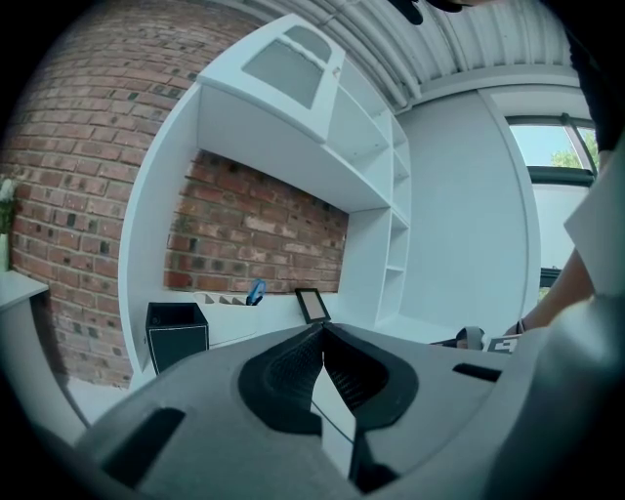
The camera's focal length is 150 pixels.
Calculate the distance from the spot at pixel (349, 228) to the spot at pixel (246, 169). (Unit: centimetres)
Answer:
52.2 cm.
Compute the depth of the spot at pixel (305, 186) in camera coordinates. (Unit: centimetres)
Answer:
53.2 cm.
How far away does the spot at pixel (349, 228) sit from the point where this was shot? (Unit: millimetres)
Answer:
723 mm.
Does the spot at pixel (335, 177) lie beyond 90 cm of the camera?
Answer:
Nope.
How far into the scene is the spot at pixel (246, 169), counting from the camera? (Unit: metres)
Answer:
0.478 m.
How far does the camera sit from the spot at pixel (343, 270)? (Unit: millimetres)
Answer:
710 mm.
